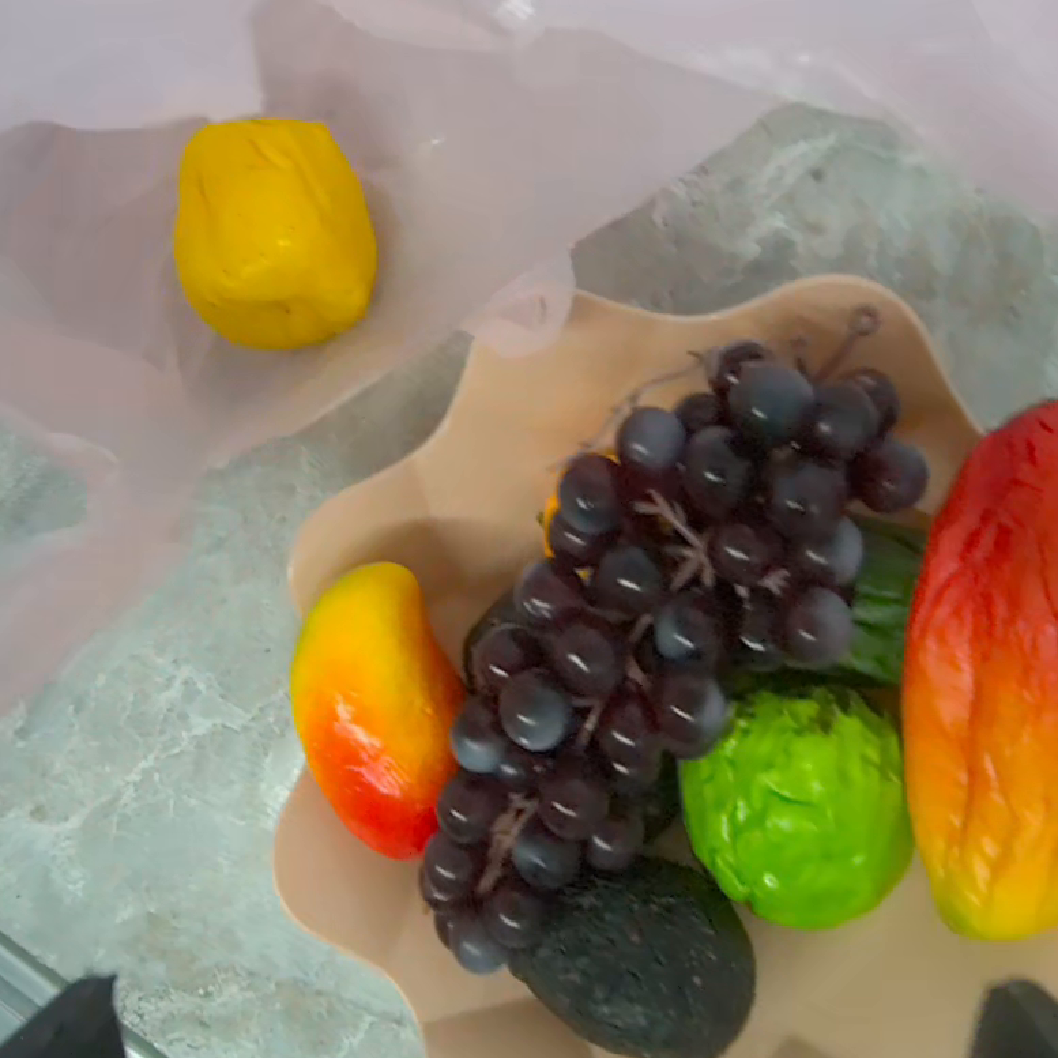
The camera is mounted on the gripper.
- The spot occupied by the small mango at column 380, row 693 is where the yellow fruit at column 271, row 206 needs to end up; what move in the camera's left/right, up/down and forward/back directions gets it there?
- 45 millimeters to the right, 143 millimeters down, 49 millimeters back
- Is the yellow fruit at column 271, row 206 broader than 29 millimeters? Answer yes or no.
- yes
